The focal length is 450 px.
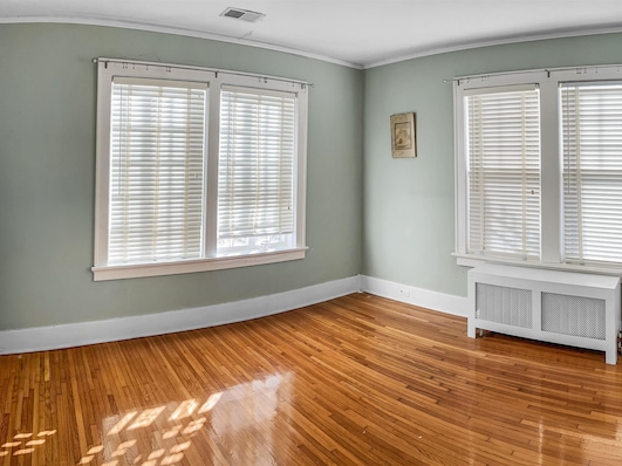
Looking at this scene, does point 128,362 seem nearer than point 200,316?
Yes

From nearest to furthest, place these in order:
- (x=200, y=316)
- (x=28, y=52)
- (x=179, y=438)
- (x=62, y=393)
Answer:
(x=179, y=438) < (x=62, y=393) < (x=28, y=52) < (x=200, y=316)

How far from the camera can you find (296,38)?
4234mm

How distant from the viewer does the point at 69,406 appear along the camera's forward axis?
2734 mm

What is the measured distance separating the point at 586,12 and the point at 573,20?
0.17m

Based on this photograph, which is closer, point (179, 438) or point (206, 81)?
point (179, 438)

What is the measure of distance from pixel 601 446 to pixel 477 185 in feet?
8.53

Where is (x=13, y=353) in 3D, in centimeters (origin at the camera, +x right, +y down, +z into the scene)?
(-229, 93, 356)

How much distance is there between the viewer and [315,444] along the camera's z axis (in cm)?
230

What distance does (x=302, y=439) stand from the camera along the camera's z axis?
7.71 ft

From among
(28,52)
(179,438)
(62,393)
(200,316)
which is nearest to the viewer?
(179,438)

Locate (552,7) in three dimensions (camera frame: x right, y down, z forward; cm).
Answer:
(181, -169, 327)

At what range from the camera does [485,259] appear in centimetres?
425

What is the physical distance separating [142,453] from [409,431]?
4.52 ft

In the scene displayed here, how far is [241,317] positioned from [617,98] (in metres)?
3.83

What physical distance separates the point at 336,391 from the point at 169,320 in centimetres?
186

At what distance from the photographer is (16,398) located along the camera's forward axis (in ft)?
9.34

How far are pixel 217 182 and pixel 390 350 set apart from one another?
2.16 meters

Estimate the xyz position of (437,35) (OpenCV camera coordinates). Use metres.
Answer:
(1.17, -1.82, 4.07)

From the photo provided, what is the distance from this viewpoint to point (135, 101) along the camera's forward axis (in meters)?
3.82

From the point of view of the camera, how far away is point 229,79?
4199 millimetres

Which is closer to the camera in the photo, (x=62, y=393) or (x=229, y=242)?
(x=62, y=393)

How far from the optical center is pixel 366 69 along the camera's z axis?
17.2 feet
